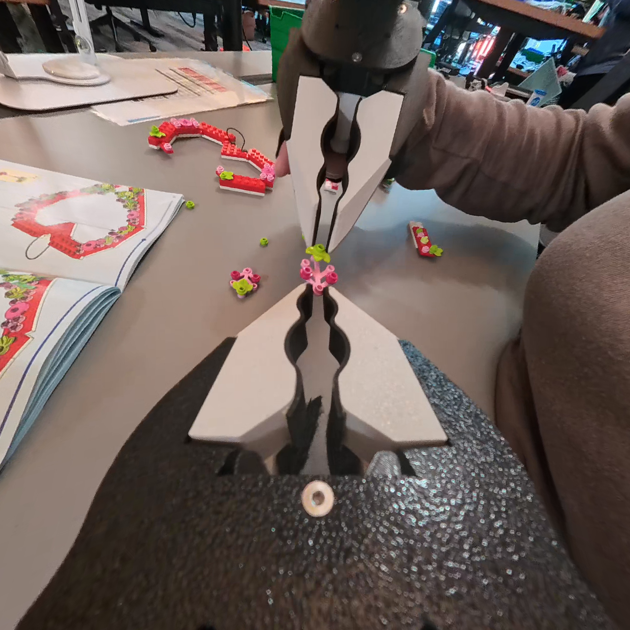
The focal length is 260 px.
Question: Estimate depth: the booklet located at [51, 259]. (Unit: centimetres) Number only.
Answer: 18.5

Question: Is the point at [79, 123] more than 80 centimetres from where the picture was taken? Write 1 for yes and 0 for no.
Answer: 0

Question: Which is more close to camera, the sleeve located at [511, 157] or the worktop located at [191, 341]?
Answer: worktop

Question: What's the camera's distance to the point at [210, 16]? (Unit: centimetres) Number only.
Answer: 165.3

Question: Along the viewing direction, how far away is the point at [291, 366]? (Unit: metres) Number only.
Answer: 0.084

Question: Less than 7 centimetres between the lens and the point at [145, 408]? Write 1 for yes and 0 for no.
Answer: 0

